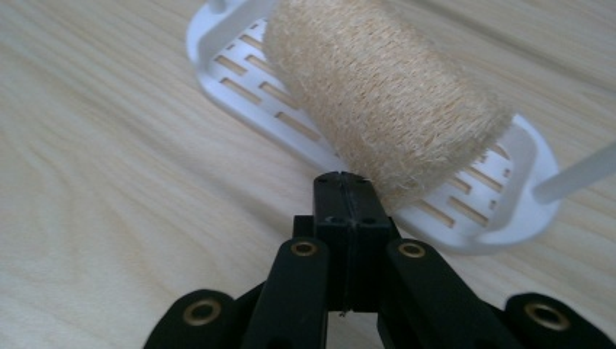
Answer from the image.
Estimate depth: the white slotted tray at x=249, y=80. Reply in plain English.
The white slotted tray at x=249, y=80 is at a depth of 145 millimetres.

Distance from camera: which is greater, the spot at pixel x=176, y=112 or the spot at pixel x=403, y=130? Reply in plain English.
Of the spot at pixel x=176, y=112 and the spot at pixel x=403, y=130, the camera is farther from the spot at pixel x=176, y=112.

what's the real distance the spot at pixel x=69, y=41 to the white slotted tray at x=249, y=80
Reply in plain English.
The Euclidean distance from the spot at pixel x=69, y=41 to the white slotted tray at x=249, y=80 measures 90 millimetres.

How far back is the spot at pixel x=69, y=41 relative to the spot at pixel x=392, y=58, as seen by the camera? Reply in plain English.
Relative to the spot at pixel x=392, y=58, the spot at pixel x=69, y=41 is further back by 55 millimetres.

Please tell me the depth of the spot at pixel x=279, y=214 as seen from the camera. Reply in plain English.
Measured from the camera, the spot at pixel x=279, y=214 is 122 millimetres away.

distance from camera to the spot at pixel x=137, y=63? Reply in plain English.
The camera sees the spot at pixel x=137, y=63 at a depth of 147 millimetres.

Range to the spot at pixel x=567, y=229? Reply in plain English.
The z-distance from the camera to the spot at pixel x=567, y=229 is 128 millimetres.

